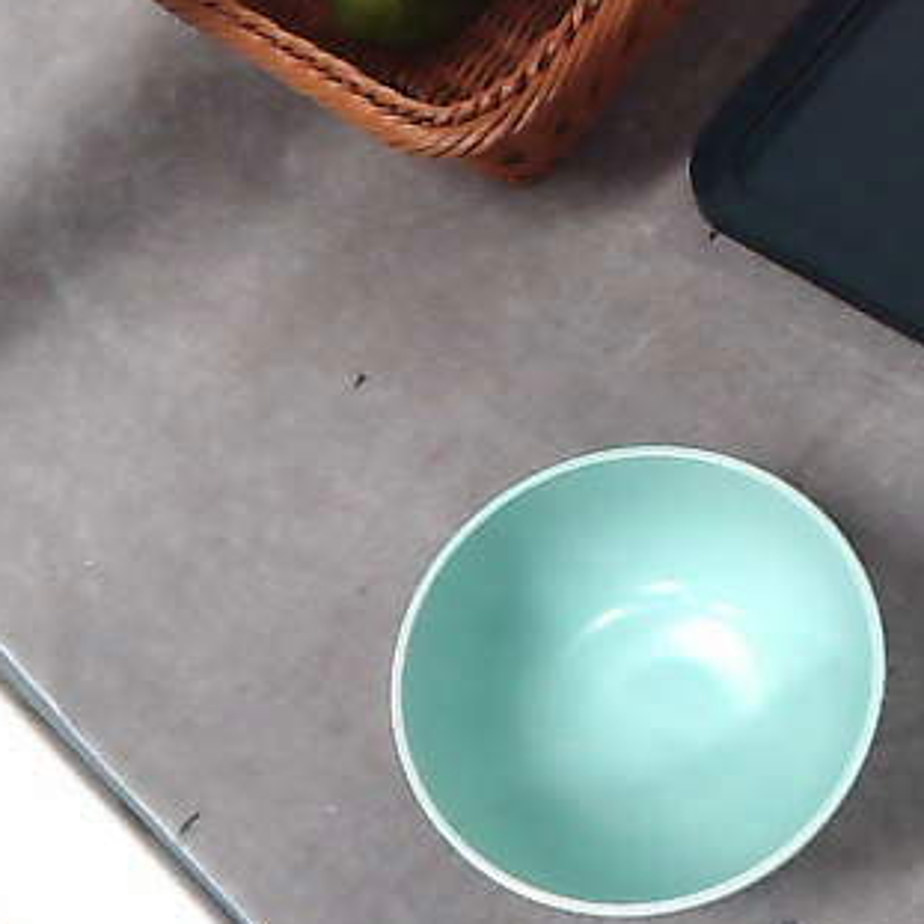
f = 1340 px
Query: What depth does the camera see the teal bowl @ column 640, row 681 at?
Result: Approximately 374 millimetres.
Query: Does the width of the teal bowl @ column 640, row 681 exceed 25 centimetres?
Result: No.
